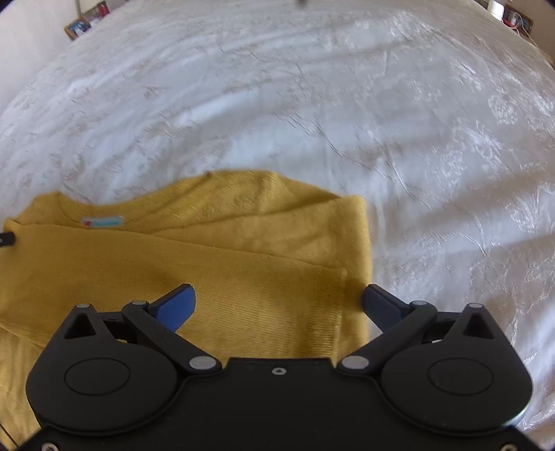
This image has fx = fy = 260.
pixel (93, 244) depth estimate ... 0.181 m
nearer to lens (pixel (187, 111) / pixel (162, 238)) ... pixel (162, 238)
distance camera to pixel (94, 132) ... 0.257 m
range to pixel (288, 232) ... 0.169 m
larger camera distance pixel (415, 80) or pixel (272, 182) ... pixel (415, 80)
